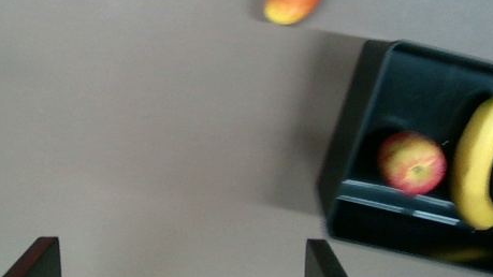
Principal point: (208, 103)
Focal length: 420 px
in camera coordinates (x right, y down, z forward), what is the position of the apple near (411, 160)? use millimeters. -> 241, 68, 492
